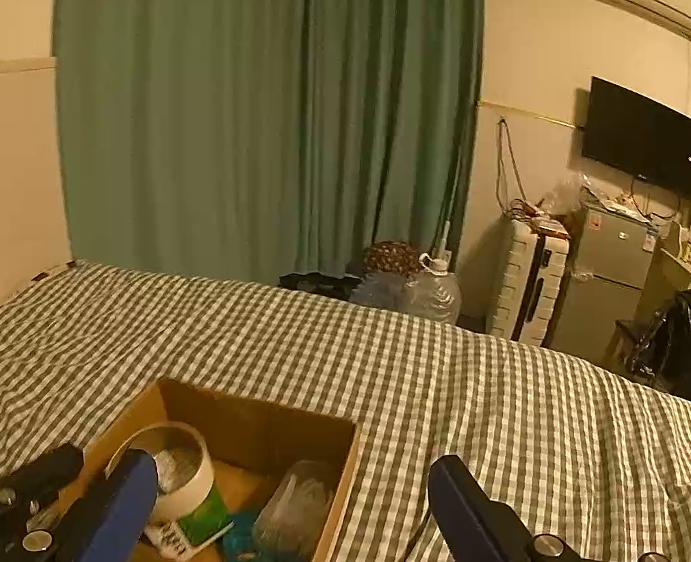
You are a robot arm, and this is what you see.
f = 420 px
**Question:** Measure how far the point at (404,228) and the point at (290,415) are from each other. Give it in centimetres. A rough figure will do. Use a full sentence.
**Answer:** Between the point at (404,228) and the point at (290,415), the distance is 216 centimeters.

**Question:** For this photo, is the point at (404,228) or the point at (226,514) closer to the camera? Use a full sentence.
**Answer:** When the point at (404,228) and the point at (226,514) are compared by distance to the camera, the closer is the point at (226,514).

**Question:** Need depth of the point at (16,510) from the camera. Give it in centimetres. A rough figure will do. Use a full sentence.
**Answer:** The point at (16,510) has a depth from the camera of 9 centimeters.

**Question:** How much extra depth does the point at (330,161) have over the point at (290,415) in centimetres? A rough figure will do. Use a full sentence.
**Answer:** The range offset of the point at (330,161) beyond the point at (290,415) is 196 centimeters.

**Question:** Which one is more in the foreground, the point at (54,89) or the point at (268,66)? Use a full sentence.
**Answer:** From the camera's viewpoint, the closer of the point at (54,89) and the point at (268,66) is the point at (54,89).

